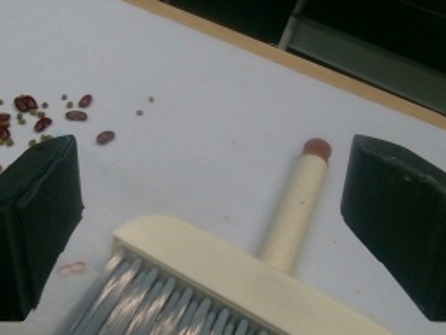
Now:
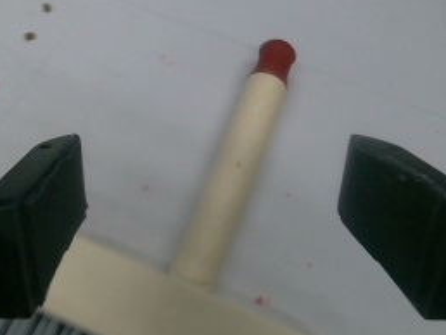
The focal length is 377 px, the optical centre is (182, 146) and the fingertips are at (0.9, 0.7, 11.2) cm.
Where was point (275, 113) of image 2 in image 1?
[322, 179]
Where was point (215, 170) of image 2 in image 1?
[281, 209]
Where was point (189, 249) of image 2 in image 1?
[271, 250]
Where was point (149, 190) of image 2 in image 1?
[229, 220]
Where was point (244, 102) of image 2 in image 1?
[300, 169]
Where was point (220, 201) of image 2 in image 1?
[290, 224]
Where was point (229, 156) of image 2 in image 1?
[293, 198]
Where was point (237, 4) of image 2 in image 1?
[284, 119]
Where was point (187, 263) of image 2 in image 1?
[271, 258]
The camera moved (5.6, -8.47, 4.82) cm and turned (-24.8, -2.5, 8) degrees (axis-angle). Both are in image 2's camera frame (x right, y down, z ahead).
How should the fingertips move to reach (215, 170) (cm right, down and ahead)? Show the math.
Match in image 1: (281, 209)
Lens distortion: small
Corrected for the turn = (281, 209) rotated by (24.8, 2.5, -8) degrees = (299, 26)
Parallax in y = 26 − 170 = -144 px
Pixels from centre = 26 − 146 = -120 px
Depth = (focal length × move down − pixels from centre × move ahead) / parallax = (377 × (-8.47) − (-120) × 4.82) / (-144) = (-3193.19 − (-578.4)) / (-144) = -2614.79 / (-144) = 18.2 cm
Right of the camera = (x − centre x) × depth / focal length = (215 − 182) × 18.2 / 377 = 1.6 cm
Down from the camera = (y − centre y) × depth / focal length = (170 − 146) × 18.2 / 377 = 1.2 cm
From the fingertips = (right, down, depth) − fingertips = (1.6, 1.2, 18.2) − (0.9, 0.7, 11.2) = (0.7, 0.5, 7.0) cm
If I closed now, would that point be between the fingertips? no
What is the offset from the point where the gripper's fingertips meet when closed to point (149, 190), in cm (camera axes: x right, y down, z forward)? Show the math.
Match in image 1: (229, 220)
Lens distortion: small
Corrected for the turn = (229, 220) rotated by (24.8, 2.5, -8) degrees = (245, 46)
Parallax in y = 46 − 190 = -144 px
Pixels from centre = 46 − 146 = -100 px
Depth = (focal length × move down − pixels from centre × move ahead) / parallax = (377 × (-8.47) − (-100) × 4.82) / (-144) = (-3193.19 − (-482)) / (-144) = -2711.19 / (-144) = 18.8 cm
Right of the camera = (x − centre x) × depth / focal length = (149 − 182) × 18.8 / 377 = -1.6 cm
Down from the camera = (y − centre y) × depth / focal length = (190 − 146) × 18.8 / 377 = 2.2 cm
From the fingertips = (right, down, depth) − fingertips = (-1.6, 2.2, 18.8) − (0.9, 0.7, 11.2) = (-2.5, 1.5, 7.6) cm
If I closed now, would that point be between the fingertips? no
